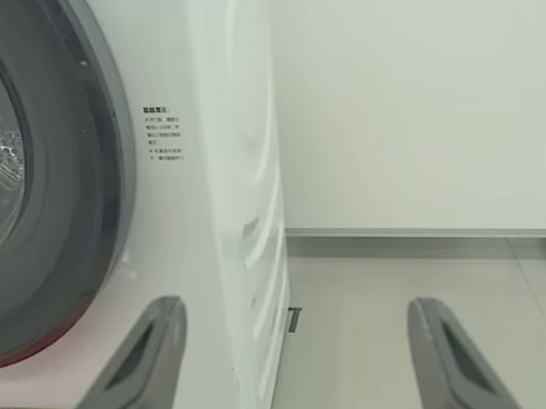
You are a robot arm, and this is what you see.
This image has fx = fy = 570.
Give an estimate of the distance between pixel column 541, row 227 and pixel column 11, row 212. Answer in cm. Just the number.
96.4
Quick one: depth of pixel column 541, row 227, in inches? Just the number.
43.9
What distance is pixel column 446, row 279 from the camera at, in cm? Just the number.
111.5
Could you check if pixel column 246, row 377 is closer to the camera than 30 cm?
no
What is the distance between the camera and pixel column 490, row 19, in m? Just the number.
0.981
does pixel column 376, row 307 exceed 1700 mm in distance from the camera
no
